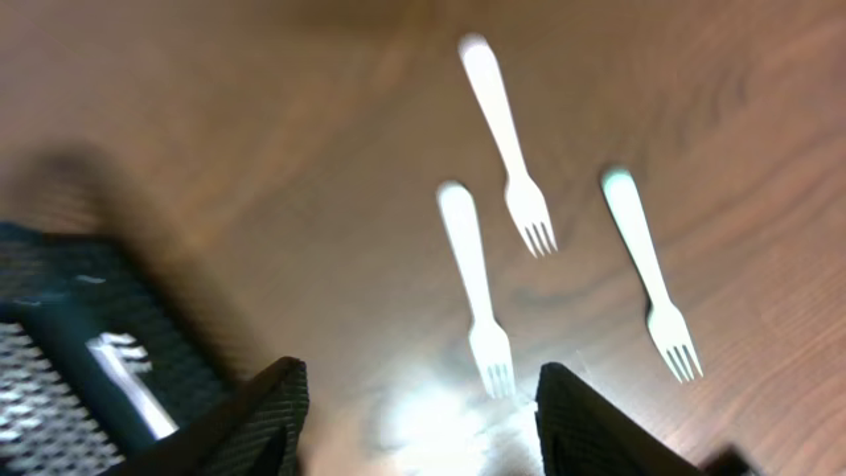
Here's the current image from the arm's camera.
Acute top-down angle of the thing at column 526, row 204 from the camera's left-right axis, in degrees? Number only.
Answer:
70
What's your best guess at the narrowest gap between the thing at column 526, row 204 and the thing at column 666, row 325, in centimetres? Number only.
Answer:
4.1
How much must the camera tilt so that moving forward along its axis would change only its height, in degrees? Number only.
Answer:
7
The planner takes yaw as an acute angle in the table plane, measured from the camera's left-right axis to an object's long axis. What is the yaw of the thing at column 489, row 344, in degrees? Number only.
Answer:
77
